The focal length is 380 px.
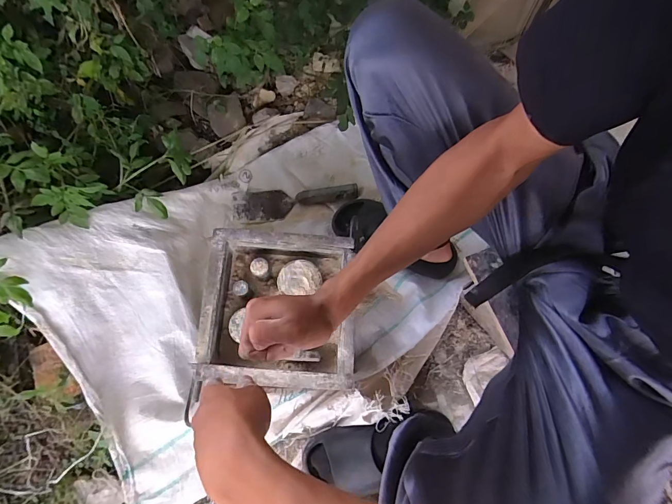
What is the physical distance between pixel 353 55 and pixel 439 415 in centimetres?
60.4

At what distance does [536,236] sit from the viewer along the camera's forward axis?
447 millimetres

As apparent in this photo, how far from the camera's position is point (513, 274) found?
46.0cm

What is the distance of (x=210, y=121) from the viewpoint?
0.83 meters

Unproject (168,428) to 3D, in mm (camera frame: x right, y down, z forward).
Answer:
(-283, 299, 638)

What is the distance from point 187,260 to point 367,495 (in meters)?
0.52

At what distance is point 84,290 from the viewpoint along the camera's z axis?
620 mm

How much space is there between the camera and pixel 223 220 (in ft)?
2.61

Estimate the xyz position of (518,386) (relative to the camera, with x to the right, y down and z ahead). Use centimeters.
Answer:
(17.9, 13.2, 37.0)

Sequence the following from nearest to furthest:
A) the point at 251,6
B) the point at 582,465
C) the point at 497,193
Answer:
the point at 582,465 < the point at 497,193 < the point at 251,6

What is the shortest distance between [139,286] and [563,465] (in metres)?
0.65

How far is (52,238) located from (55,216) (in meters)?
0.04

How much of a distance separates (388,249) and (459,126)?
17.7 centimetres

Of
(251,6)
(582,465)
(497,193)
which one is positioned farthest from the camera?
(251,6)

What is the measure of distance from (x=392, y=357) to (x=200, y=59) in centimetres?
78.4

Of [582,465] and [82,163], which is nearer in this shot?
[582,465]

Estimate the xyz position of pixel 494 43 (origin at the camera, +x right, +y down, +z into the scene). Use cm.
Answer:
(39.8, -52.4, 94.6)

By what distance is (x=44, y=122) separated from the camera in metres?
0.70

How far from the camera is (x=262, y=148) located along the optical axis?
2.821ft

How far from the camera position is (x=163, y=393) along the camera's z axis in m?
0.65

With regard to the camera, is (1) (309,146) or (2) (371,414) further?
(1) (309,146)

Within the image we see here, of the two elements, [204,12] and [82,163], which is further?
[204,12]

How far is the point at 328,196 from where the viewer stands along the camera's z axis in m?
0.81
